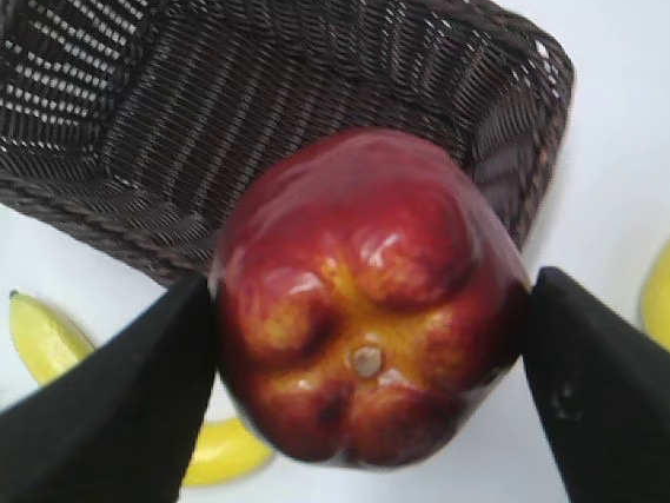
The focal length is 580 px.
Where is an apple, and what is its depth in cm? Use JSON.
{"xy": [371, 304], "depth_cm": 9.5}
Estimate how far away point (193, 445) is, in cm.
10.6
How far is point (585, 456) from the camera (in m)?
0.096
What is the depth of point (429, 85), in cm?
33.7
